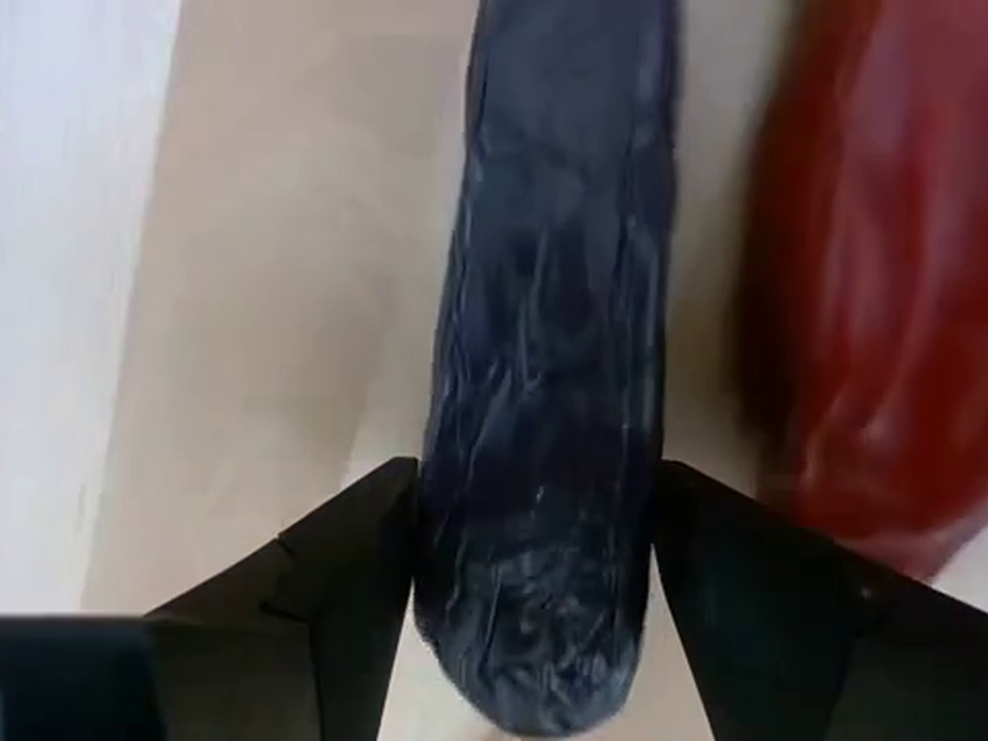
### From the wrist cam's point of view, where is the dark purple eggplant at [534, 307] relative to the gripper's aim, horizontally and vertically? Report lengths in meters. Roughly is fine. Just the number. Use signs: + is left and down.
+0.00, -0.03

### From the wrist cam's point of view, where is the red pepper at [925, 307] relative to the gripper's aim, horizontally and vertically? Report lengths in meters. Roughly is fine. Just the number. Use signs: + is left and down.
-0.06, -0.03

